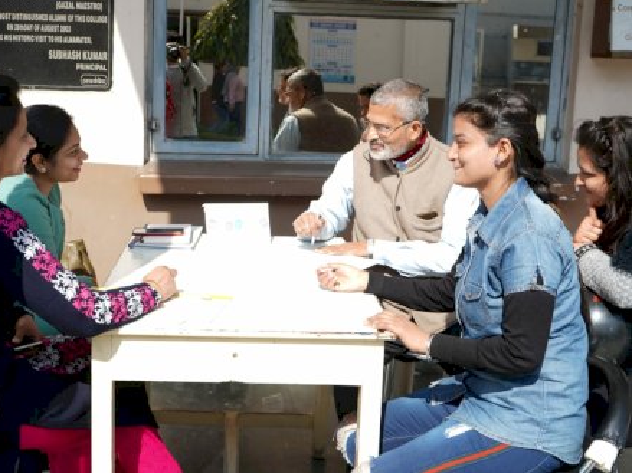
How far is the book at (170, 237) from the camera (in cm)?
371.7
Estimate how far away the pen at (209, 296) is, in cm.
291.8
